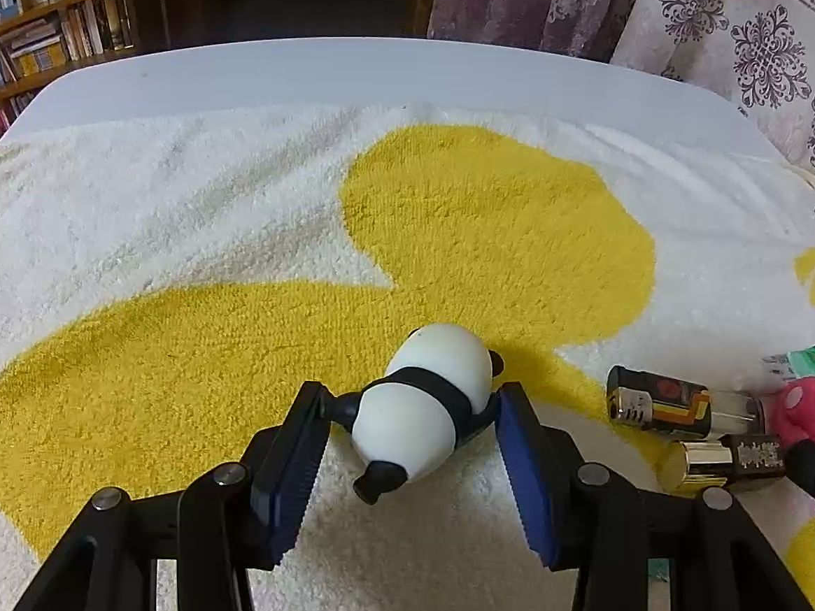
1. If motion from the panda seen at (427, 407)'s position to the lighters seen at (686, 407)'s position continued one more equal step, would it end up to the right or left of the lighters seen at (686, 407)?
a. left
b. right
b
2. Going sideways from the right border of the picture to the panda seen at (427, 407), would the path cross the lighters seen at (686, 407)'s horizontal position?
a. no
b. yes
b
